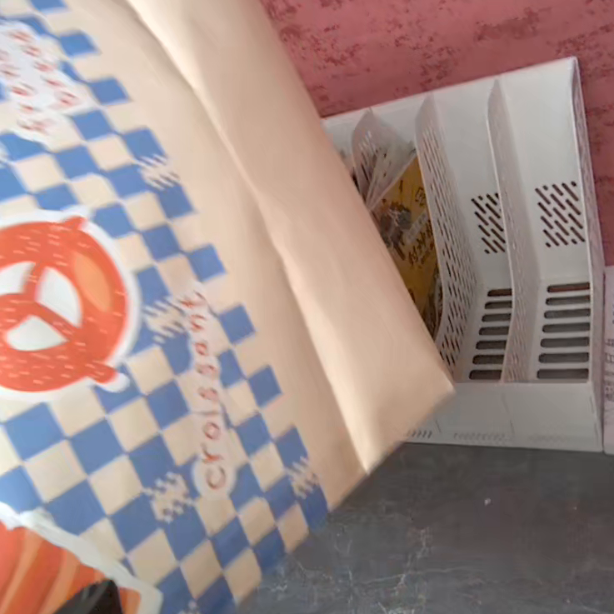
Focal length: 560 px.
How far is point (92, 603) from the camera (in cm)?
8.6
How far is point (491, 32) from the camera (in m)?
0.586
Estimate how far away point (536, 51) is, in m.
0.584
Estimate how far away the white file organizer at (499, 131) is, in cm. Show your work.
Real span ≈ 37.4 cm
Opposite edges: (449, 87), (535, 447)
Apparent span = √((535 − 449)² + (447 − 87)²) = 370 px
Depth = focal length × real span / apparent span = 560 × 37.4 / 370 = 56.6 cm
